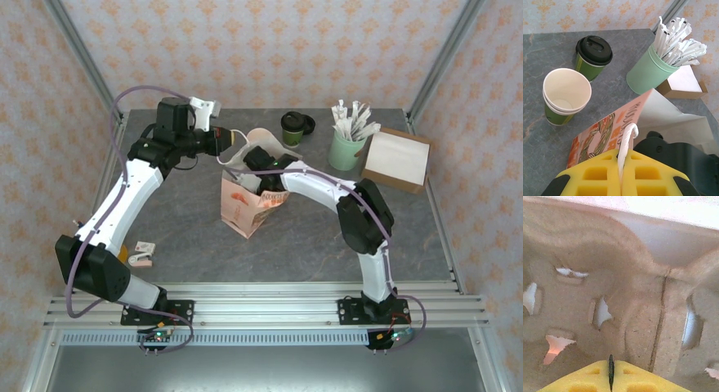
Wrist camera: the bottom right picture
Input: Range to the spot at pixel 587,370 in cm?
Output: about 7.9 cm
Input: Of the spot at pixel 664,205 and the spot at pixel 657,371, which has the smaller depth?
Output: the spot at pixel 657,371
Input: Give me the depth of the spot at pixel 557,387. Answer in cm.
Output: about 6.7 cm
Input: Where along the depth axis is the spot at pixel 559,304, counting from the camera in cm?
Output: about 13.4 cm
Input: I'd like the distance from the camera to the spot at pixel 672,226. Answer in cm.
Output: about 13.4 cm
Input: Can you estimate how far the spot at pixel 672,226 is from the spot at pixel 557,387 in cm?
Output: about 11.4 cm
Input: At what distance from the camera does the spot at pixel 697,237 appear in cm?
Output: about 13.5 cm
